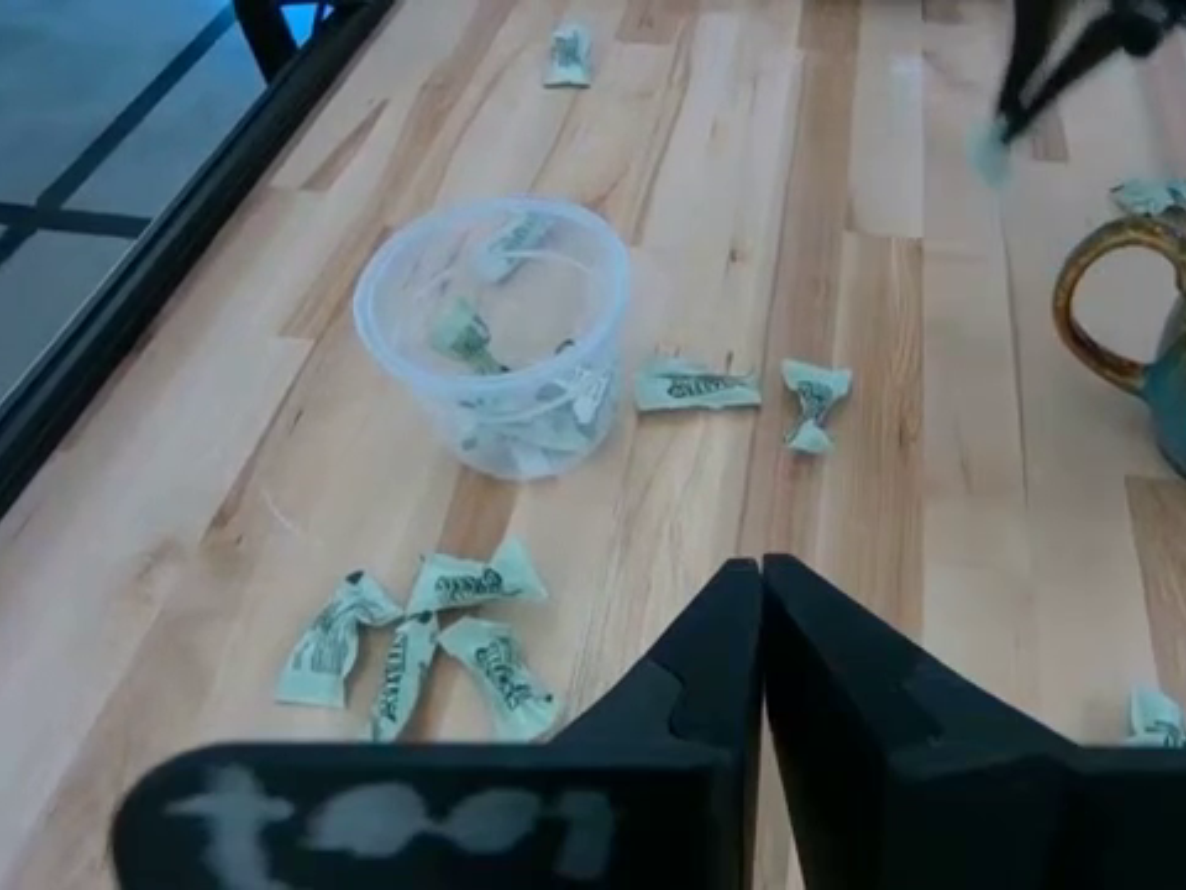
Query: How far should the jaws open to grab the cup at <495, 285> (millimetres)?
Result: 94 mm.
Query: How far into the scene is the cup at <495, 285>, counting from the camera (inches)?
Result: 14.3 in.
